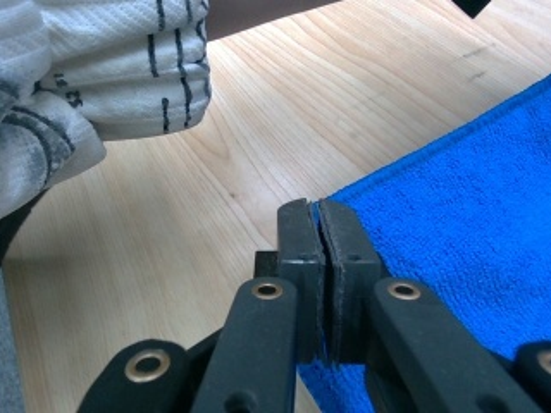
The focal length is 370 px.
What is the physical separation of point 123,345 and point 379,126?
180 millimetres

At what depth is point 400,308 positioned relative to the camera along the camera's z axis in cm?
6.5

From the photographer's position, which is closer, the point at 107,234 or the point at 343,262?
the point at 343,262

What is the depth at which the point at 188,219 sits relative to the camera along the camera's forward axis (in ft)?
0.64

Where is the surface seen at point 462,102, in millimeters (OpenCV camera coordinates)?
(117, -65, 232)

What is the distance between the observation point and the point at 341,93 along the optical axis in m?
0.25

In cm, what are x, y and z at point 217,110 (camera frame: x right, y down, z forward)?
(-3.8, -6.3, 24.7)

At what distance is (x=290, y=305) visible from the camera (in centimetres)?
6.6

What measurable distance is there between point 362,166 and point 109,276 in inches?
5.62

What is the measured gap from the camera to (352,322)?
78 millimetres

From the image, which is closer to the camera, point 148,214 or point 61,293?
point 61,293

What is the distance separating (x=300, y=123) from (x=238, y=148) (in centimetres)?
4.3

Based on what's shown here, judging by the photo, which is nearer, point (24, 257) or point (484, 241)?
point (484, 241)

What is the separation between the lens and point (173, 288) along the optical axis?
6.82 inches

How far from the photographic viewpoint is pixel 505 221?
17.3cm

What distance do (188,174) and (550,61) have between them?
25.1 centimetres

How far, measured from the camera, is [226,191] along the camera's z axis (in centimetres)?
20.5
